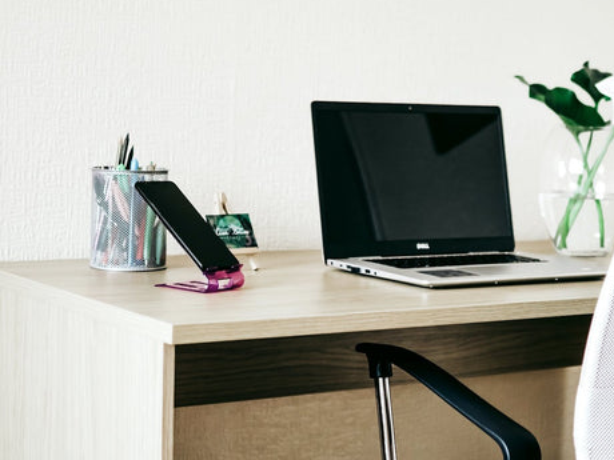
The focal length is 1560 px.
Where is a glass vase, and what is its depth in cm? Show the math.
Pixel: (586, 190)
Edge pixels: (579, 255), (593, 131)
Size in pixels = sqrt((593 - 579)^2 + (255 - 131)^2) = 125 px
Physical size ≈ 16.6 cm
Depth = focal length * physical size / size in pixels = 1560 * 16.6 / 125 = 207.2 cm
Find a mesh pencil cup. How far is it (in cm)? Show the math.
Pixel: (124, 223)
Edge pixels: (116, 170), (132, 270)
Size in pixels = sqrt((132 - 116)^2 + (270 - 170)^2) = 101 px
Physical size ≈ 11.7 cm
Depth = focal length * physical size / size in pixels = 1560 * 11.7 / 101 = 180.7 cm
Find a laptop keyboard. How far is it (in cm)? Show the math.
Pixel: (454, 260)
Edge pixels: (367, 260), (541, 260)
Size in pixels = 541 - 367 = 174 px
Physical size ≈ 21.4 cm
Depth = focal length * physical size / size in pixels = 1560 * 21.4 / 174 = 191.9 cm
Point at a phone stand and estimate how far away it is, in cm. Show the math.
Pixel: (211, 282)
Edge pixels: (156, 286), (243, 278)
Size in pixels = sqrt((243 - 156)^2 + (286 - 278)^2) = 87 px
Physical size ≈ 9.3 cm
Depth = focal length * physical size / size in pixels = 1560 * 9.3 / 87 = 166.8 cm
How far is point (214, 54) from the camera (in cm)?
201.1
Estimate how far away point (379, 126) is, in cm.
198.4
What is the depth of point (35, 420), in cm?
171.3
